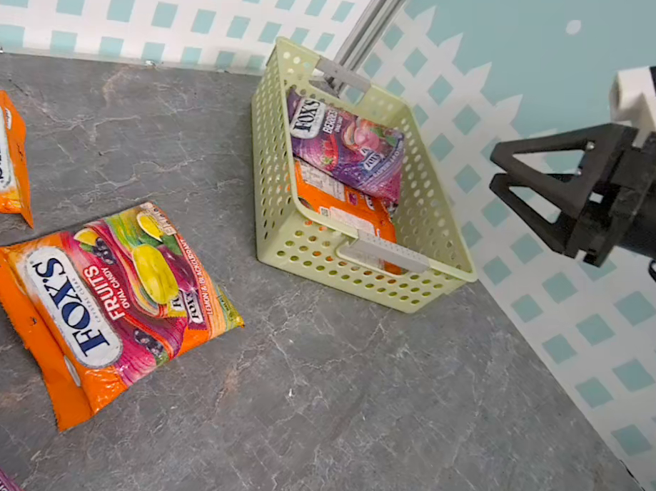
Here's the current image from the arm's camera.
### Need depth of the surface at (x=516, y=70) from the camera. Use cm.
The camera is separated from the surface at (x=516, y=70) by 72 cm.

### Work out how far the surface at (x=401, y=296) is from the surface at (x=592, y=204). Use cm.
The distance of the surface at (x=401, y=296) from the surface at (x=592, y=204) is about 18 cm.

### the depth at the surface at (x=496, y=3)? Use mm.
The distance between the lens and the surface at (x=496, y=3) is 726 mm.

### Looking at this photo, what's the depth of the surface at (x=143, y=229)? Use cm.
The distance between the lens and the surface at (x=143, y=229) is 38 cm.

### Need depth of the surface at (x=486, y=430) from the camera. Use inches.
In camera coordinates, the surface at (x=486, y=430) has a depth of 20 in.

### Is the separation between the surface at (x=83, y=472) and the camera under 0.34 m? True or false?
True

